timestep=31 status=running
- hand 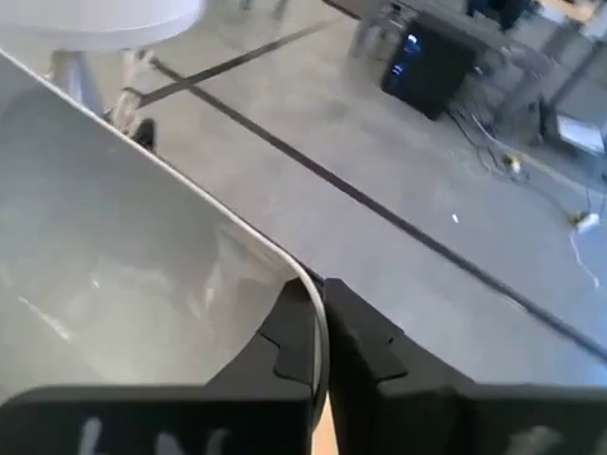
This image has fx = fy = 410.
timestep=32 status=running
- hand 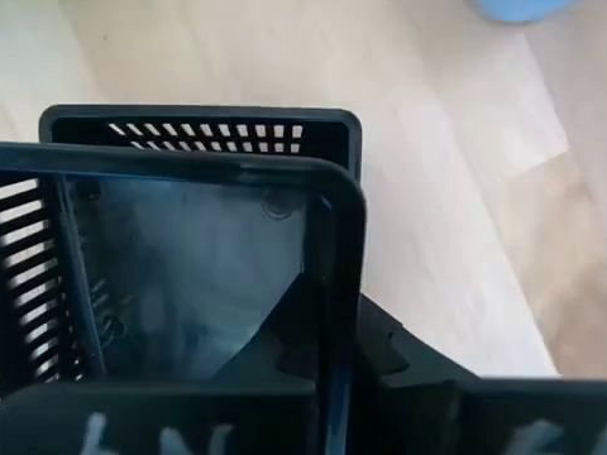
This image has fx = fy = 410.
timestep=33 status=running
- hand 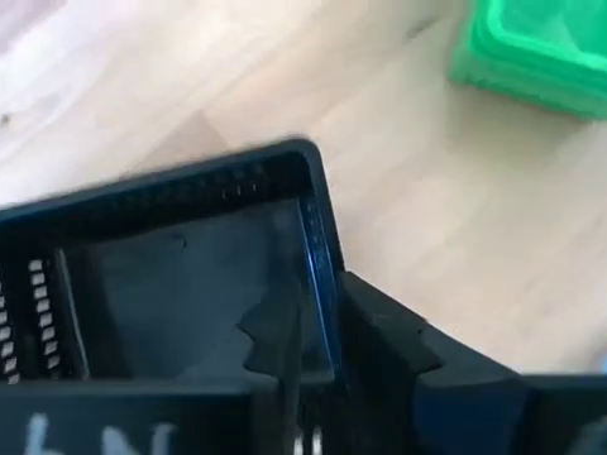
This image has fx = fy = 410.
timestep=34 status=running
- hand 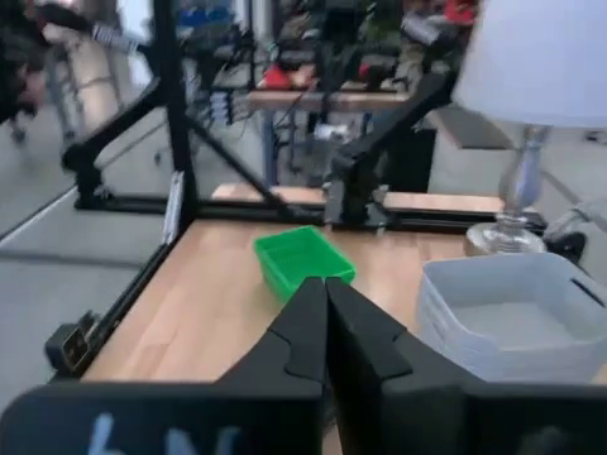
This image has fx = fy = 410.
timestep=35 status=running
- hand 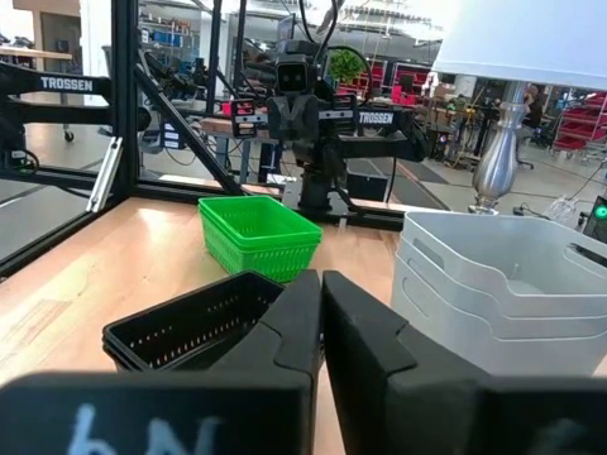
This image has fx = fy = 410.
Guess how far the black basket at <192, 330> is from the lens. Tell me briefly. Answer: Around 13.7 in.
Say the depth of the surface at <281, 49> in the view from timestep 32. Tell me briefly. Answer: Close to 7.3 in.
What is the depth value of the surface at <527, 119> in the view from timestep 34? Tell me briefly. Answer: About 21.7 in from the camera.
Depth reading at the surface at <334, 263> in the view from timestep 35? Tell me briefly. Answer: It's roughly 23.7 in from the lens.
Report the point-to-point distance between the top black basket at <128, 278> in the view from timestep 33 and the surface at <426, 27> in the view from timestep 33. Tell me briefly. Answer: approx 8.3 in
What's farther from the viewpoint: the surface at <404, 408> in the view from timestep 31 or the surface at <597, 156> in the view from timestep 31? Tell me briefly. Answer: Farther: the surface at <597, 156> in the view from timestep 31
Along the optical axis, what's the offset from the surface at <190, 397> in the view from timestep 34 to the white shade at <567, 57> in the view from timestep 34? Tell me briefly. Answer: Something like 19.2 in.
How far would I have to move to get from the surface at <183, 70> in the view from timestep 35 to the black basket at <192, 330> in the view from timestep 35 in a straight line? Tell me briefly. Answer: Around 78.8 in, point to point.
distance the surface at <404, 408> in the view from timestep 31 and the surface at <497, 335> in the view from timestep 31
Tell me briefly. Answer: About 68.5 in.
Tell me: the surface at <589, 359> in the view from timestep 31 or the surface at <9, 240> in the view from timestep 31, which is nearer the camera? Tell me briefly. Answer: It's the surface at <9, 240> in the view from timestep 31.
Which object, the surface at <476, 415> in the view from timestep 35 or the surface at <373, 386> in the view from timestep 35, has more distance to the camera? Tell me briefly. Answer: My answer is the surface at <373, 386> in the view from timestep 35.
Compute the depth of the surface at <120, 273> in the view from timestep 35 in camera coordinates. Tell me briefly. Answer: Looks like 19.2 in.
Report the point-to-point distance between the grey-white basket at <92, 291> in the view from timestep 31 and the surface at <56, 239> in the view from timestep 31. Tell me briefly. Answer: 1.4 in or so.
